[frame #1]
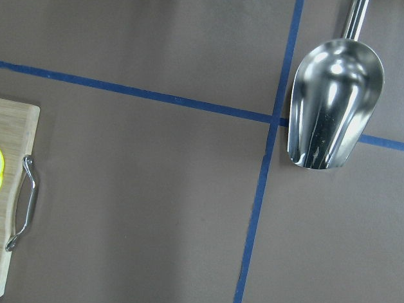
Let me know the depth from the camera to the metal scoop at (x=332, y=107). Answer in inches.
~13.3 in
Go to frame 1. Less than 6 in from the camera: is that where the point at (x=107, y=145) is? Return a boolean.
false
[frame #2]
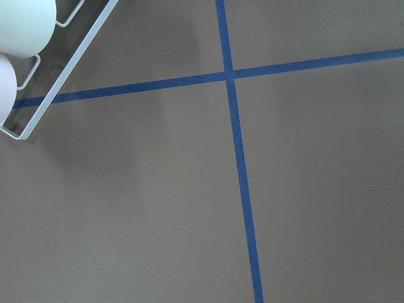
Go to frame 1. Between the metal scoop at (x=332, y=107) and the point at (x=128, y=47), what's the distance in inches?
~10.1 in
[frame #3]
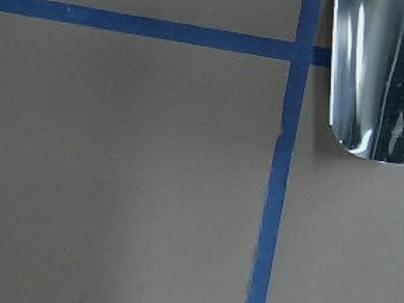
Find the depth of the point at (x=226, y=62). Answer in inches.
~13.7 in
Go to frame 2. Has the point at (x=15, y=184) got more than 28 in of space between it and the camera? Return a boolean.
false
